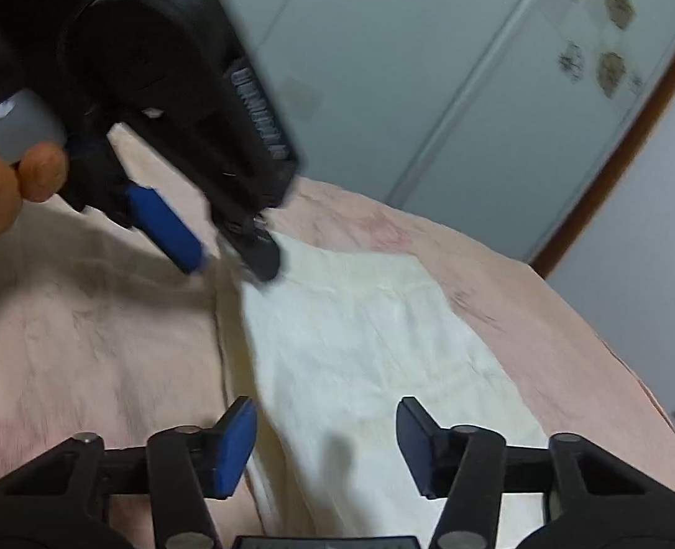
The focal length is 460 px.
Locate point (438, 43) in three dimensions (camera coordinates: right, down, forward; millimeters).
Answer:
(218, -502, 905)

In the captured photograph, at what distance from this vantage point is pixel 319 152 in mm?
962

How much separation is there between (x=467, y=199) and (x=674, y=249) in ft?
2.665

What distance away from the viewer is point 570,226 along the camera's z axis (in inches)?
62.60

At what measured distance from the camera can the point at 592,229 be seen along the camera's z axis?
157.7 cm

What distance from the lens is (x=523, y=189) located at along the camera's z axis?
4.494 feet

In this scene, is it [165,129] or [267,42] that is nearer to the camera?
[165,129]

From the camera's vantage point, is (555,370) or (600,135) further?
(600,135)

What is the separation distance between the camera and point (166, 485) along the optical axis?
0.070 metres

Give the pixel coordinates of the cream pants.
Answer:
(375, 342)

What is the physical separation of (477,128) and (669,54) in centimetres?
102.1

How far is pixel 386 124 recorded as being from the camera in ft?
3.240

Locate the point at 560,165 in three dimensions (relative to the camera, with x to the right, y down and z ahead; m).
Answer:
(0.734, -0.367, 1.384)

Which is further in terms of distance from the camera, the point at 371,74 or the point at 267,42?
the point at 371,74

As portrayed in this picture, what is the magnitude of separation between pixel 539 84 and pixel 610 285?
0.800 m

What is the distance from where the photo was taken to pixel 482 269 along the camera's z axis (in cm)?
60.1

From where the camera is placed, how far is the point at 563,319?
0.674 m

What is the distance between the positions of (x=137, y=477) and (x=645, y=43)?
176.4 cm
